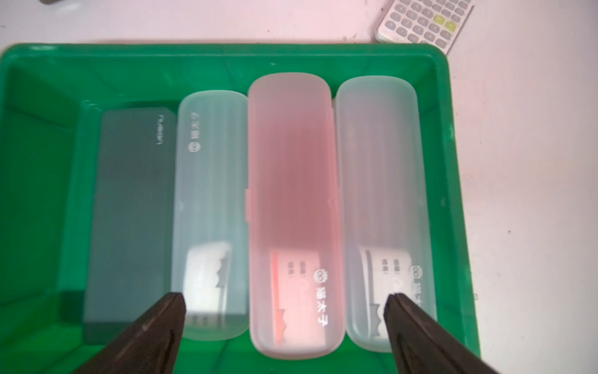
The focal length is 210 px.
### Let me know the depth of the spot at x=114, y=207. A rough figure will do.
0.19 metres or so.

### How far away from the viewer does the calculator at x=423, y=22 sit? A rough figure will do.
0.24 metres.

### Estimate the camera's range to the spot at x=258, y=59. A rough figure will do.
Close to 0.18 metres.

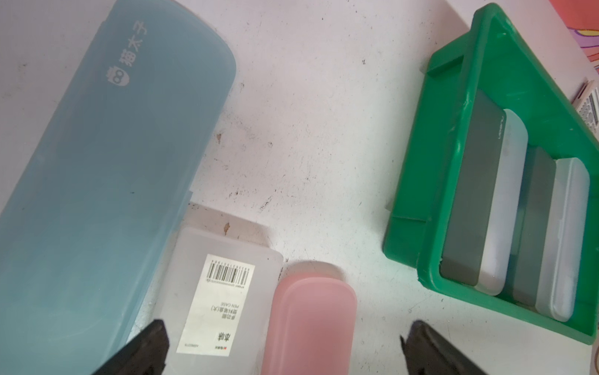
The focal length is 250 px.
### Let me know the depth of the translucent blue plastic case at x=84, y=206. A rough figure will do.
0.13 metres or so.

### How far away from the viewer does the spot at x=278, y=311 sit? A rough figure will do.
0.19 metres.

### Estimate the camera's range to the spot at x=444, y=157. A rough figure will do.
Close to 0.21 metres.

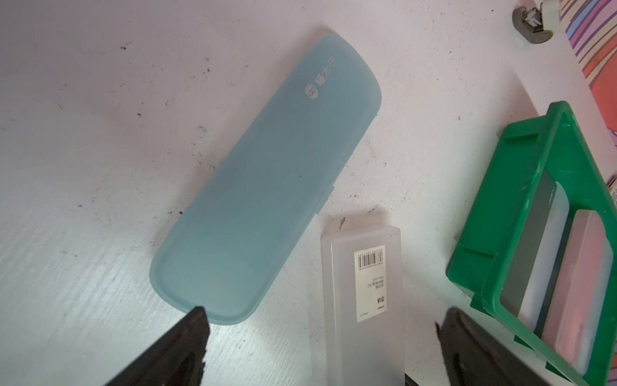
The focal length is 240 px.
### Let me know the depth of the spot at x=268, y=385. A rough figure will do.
0.20 metres or so.

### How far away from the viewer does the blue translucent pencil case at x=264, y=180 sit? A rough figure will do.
0.17 metres.

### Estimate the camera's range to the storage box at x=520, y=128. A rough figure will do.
Close to 0.29 metres.

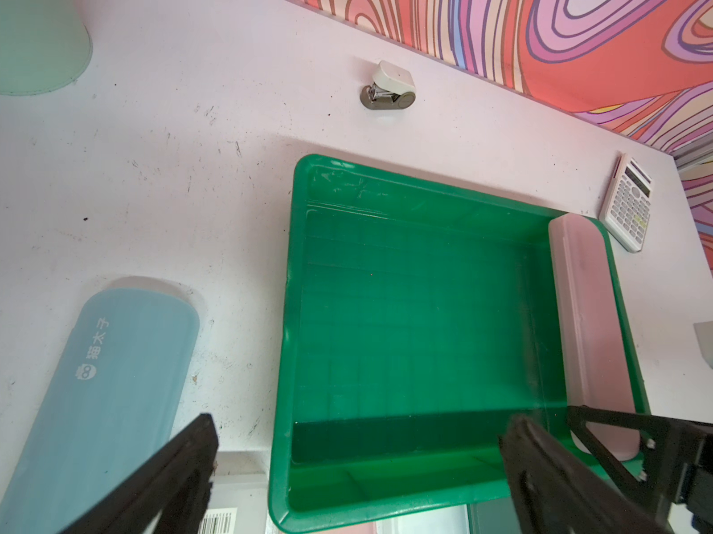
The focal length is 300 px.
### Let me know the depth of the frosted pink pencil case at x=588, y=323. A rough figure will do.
0.29 metres or so.

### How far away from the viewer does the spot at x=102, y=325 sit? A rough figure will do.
0.21 metres.

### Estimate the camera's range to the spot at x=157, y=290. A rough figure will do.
Close to 0.24 metres.

